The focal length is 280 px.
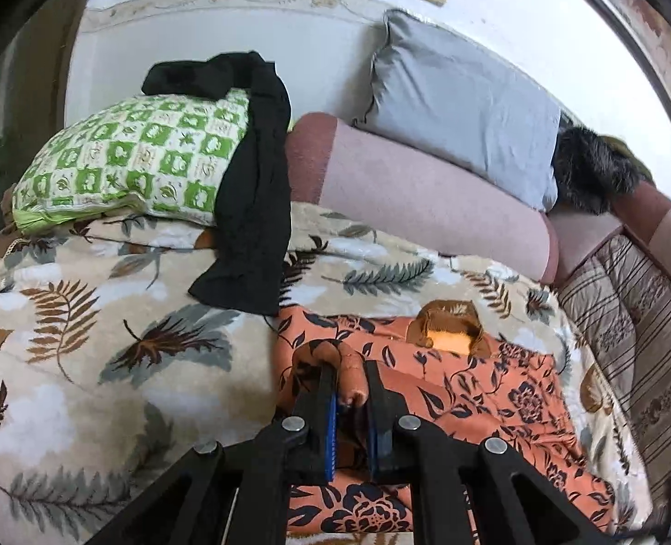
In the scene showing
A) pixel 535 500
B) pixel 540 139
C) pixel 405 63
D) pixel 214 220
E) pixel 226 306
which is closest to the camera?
pixel 535 500

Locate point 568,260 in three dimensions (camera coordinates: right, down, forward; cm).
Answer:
(71.2, -5.6, 65.0)

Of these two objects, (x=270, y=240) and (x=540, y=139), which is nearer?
(x=270, y=240)

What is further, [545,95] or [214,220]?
[545,95]

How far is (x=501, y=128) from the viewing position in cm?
57.1

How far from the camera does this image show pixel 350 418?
0.096 meters

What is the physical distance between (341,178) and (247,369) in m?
0.387

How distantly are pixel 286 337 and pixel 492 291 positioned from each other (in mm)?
465

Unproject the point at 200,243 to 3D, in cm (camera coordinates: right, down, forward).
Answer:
(-19.7, -4.6, 37.8)

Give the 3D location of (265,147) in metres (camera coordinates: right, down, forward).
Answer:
(-0.107, -0.191, 0.391)

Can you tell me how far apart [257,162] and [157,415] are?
0.344m

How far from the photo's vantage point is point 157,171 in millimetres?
312

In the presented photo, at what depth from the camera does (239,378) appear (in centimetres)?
24.9

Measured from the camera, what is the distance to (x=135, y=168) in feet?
0.976

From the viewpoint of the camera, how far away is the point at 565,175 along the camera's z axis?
0.650 m

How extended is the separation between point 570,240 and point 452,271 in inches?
21.24

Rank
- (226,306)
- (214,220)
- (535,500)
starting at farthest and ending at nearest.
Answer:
(214,220)
(226,306)
(535,500)

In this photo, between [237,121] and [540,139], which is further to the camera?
[540,139]

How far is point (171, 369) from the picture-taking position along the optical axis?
8.13 inches

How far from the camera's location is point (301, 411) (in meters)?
0.088

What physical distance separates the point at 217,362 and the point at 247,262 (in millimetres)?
153

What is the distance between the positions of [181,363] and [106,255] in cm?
24.3

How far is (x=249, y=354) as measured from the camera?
27.9 centimetres
